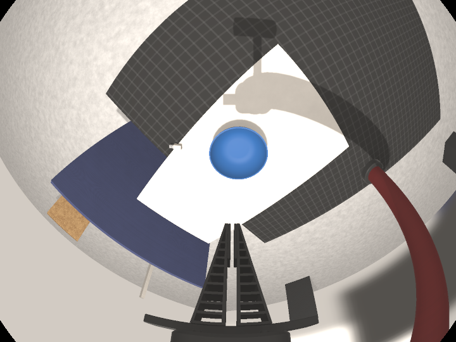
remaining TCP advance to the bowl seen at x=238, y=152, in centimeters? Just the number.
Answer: 28.9
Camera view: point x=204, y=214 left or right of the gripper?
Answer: left
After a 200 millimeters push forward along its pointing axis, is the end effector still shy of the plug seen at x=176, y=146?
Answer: Yes
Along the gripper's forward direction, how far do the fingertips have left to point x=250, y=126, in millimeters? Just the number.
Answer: 293
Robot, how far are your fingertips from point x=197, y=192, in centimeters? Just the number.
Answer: 37.3
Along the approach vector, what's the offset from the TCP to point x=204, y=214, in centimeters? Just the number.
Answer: 29.3
